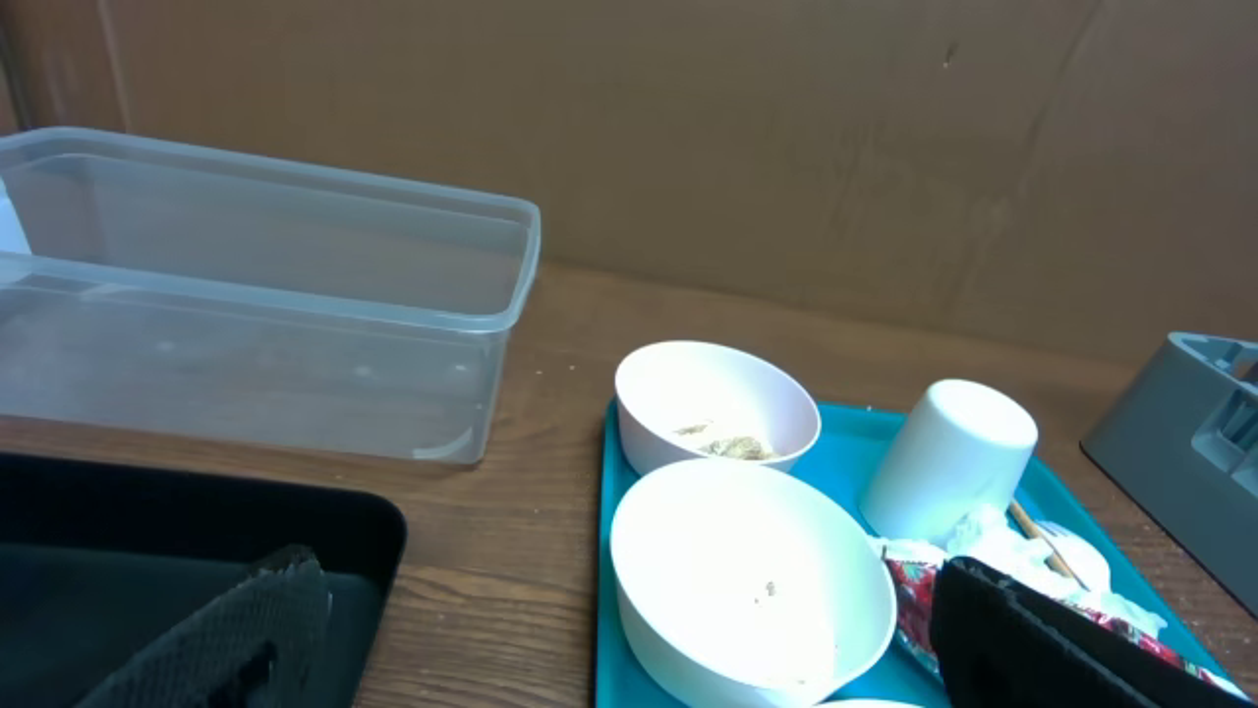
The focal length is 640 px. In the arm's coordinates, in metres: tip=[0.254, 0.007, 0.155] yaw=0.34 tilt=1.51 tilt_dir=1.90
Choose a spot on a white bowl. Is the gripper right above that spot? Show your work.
White bowl: at (753, 579)
Where the gripper would land: below the image
Error right in the image: about 0.091 m
Error up in the image: about 0.146 m
Image right, in the arm's axes = (cos(yaw), sin(yaw)) = (cos(0.34), sin(0.34)) = (0.943, 0.333)
Image up, in the arm's axes = (-sin(yaw), cos(yaw)) = (-0.333, 0.943)
Move = error right * image right + error up * image up = 0.091 * (0.943, 0.333) + 0.146 * (-0.333, 0.943) = (0.037, 0.168) m
Goal = tip + move = (0.254, 0.007) + (0.037, 0.168) = (0.291, 0.175) m
Length of the move = sqrt(0.037^2 + 0.168^2) = 0.172 m
Lined up (within 0.02 m)? 0.172 >= 0.02, so no
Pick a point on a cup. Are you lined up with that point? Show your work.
Cup: at (958, 455)
Where the gripper would land: below the image
Error right in the image: about 0.189 m
Error up in the image: about 0.191 m
Image right, in the arm's axes = (cos(yaw), sin(yaw)) = (cos(0.34), sin(0.34)) = (0.943, 0.333)
Image up, in the arm's axes = (-sin(yaw), cos(yaw)) = (-0.333, 0.943)
Move = error right * image right + error up * image up = 0.189 * (0.943, 0.333) + 0.191 * (-0.333, 0.943) = (0.115, 0.243) m
Goal = tip + move = (0.254, 0.007) + (0.115, 0.243) = (0.369, 0.250) m
Length of the move = sqrt(0.115^2 + 0.243^2) = 0.269 m
Lined up (within 0.02 m)? 0.269 >= 0.02, so no
